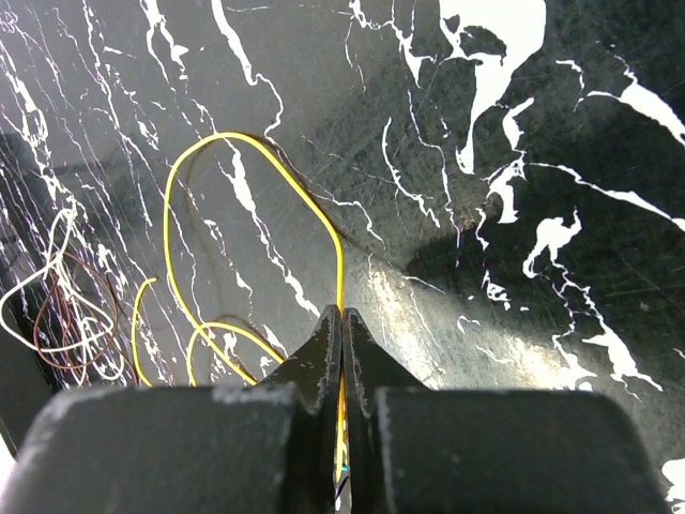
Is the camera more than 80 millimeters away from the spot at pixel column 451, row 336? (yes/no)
Yes

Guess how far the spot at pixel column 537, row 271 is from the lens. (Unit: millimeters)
Measured from the camera, the spot at pixel column 537, row 271 is 127 millimeters away.

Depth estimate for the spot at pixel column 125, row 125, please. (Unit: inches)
The spot at pixel column 125, row 125 appears at a camera distance of 9.6 inches.

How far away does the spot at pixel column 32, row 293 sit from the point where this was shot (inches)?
The z-distance from the camera to the spot at pixel column 32, row 293 is 19.1 inches.

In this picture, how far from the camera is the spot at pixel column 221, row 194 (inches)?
The camera sees the spot at pixel column 221, row 194 at a depth of 8.2 inches.

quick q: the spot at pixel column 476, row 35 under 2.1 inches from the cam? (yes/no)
No

